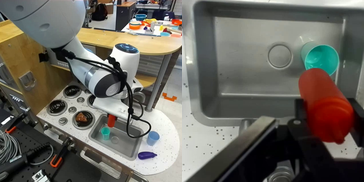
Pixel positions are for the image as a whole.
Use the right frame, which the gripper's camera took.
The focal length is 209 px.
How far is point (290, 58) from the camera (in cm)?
34.7
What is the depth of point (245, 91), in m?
0.357
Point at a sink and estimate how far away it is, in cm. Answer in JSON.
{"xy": [244, 63], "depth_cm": 34.2}
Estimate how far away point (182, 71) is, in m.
0.278
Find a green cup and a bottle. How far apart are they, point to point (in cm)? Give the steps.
Green cup: pixel (320, 57), depth ≈ 30.0 cm
Bottle: pixel (324, 101), depth ≈ 14.2 cm
Gap in the image plane ≈ 5.7 cm
Depth gap = 30.0 − 14.2 = 15.8 cm
Distance = √(gap in the image plane² + depth gap²) = √(5.7² + 15.8²) = 16.8 cm
